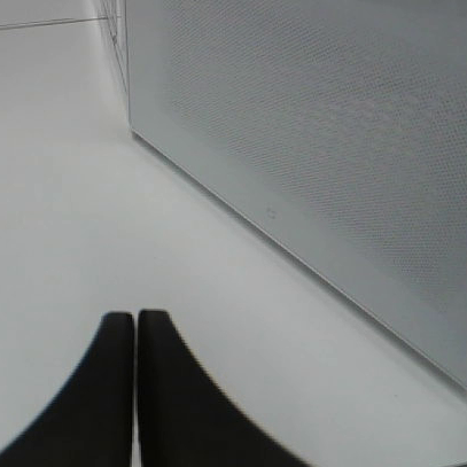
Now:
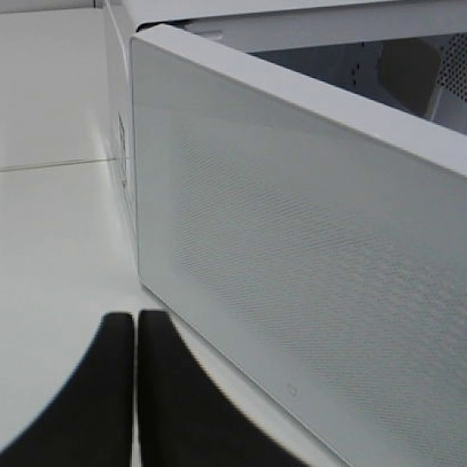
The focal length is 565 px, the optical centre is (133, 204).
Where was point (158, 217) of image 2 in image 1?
[148, 58]
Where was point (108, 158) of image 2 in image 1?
[99, 17]
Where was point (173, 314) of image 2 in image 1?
[163, 160]
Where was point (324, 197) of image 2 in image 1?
[310, 8]
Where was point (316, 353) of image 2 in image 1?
[295, 175]
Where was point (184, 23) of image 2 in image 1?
out of view
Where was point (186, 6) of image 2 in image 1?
out of view
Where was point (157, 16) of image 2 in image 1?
out of view
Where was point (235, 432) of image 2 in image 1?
on the gripper
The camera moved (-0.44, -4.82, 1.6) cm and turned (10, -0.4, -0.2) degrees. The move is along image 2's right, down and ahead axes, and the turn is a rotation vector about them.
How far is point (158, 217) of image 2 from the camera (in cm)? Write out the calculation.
Same point in image 1: (148, 58)
Lens distortion: small
Without the rotation = (148, 58) rotated by (-10, 0.4, 0.2) degrees = (152, 160)
Shift in y = 160 - 217 = -57 px
Pixels from centre = 160 - 204 = -44 px
Depth = (focal length * move down - pixels from centre * move ahead) / shift = (565 * (-4.82) - (-44) * 1.6) / (-57) = (-2723.3 - (-70.4)) / (-57) = -2652.9 / (-57) = 46.5 cm
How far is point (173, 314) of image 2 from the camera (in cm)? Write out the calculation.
Same point in image 1: (163, 160)
Lens distortion: small
Without the rotation = (163, 160) rotated by (-10, 0.4, 0.2) degrees = (167, 259)
Shift in y = 259 - 314 = -55 px
Pixels from centre = 259 - 204 = 55 px
Depth = (focal length * move down - pixels from centre * move ahead) / shift = (565 * (-4.82) - 55 * 1.6) / (-55) = (-2723.3 - 88) / (-55) = -2811.3 / (-55) = 51.1 cm
